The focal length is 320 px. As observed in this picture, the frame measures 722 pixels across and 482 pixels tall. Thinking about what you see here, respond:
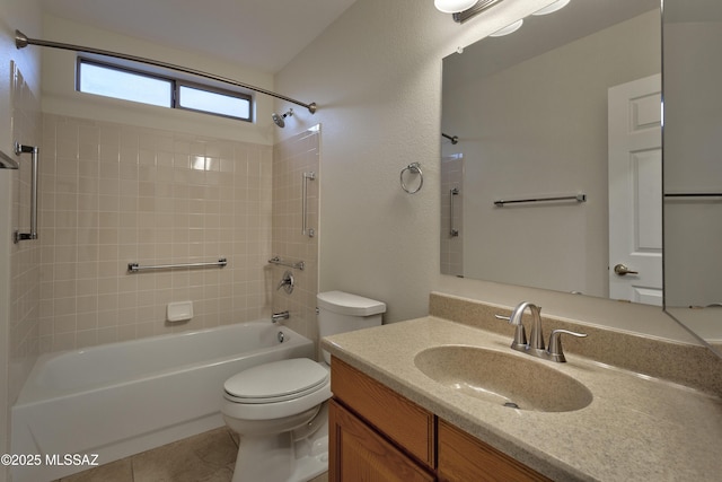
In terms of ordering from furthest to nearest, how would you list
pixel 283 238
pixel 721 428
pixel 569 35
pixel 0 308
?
pixel 283 238
pixel 0 308
pixel 569 35
pixel 721 428

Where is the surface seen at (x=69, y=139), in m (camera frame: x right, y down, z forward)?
(-1.95, -0.68, 2.14)

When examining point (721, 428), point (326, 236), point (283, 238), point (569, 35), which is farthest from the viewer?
point (283, 238)

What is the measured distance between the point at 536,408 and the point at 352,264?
3.96 feet

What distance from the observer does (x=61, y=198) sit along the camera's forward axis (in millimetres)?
2121

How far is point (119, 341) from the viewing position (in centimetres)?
229

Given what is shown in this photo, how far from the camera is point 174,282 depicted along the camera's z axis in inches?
98.8

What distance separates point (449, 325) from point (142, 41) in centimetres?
285

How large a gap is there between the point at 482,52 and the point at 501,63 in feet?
0.31

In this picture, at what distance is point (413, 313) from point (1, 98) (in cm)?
193

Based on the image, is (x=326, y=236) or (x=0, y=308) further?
(x=326, y=236)

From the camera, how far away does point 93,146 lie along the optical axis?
222 centimetres

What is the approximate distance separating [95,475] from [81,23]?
8.98 feet

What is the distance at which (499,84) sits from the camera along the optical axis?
121 centimetres

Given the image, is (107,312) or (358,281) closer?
(358,281)

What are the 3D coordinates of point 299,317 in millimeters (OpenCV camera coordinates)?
(-470, 587, 2445)

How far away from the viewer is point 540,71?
1.09 m

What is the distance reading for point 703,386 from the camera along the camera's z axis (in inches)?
29.3

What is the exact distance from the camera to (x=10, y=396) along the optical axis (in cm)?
144

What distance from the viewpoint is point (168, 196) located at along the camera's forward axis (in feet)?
8.14

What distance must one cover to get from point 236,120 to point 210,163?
17.6 inches

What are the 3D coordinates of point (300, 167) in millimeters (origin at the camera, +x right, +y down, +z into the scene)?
(-465, -565, 2463)
